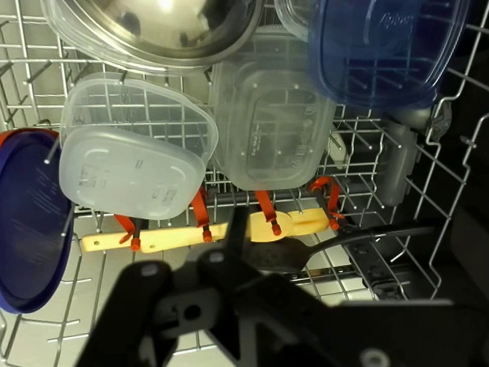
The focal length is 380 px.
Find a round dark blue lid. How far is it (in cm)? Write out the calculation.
Location: (22, 221)
Edge pixels: (23, 128), (23, 313)
Size in the image = 313 - 128 = 185 px
Physical size ~ 18.3 cm
Distance = focal length * physical size / size in the image = 380 * 18.3 / 185 = 37.6 cm
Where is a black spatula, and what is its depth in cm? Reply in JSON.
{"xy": [282, 254], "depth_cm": 55.8}
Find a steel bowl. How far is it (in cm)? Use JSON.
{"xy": [174, 25], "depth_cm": 34.0}
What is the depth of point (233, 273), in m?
0.11
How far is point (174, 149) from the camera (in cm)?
40.0
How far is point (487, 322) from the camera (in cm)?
7.9
